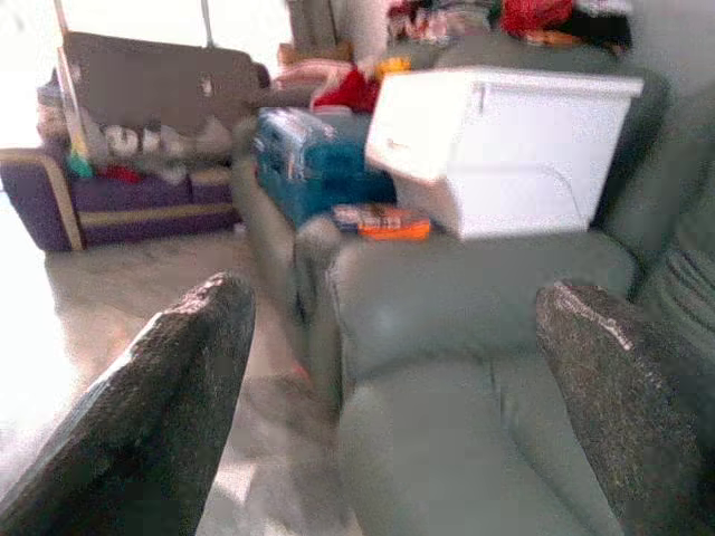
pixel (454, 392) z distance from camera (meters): 0.679
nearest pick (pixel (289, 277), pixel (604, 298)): pixel (604, 298)
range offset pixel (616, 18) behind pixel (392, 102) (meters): 0.165
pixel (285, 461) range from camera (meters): 1.065
